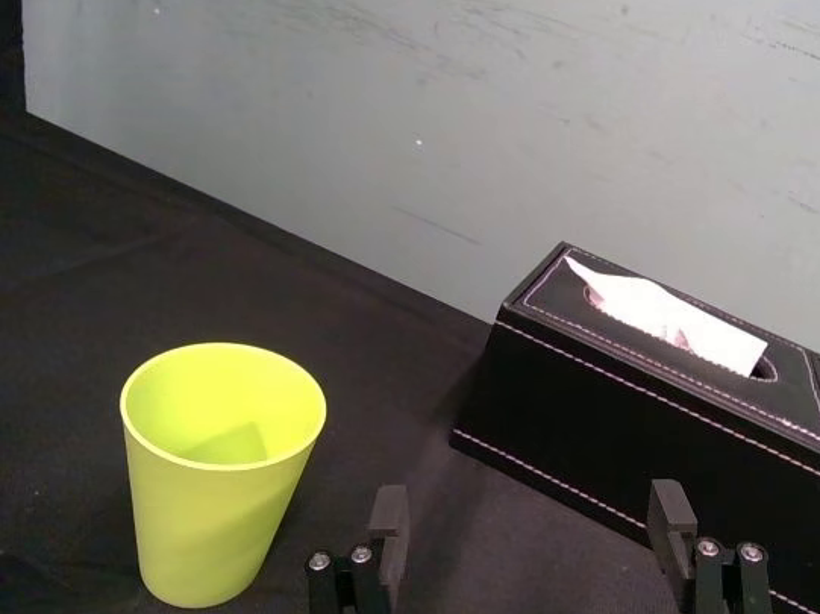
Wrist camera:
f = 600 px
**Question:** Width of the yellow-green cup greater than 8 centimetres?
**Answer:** No

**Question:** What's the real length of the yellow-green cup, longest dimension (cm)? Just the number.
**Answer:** 9.2

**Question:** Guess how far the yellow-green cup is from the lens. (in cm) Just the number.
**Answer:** 22.9

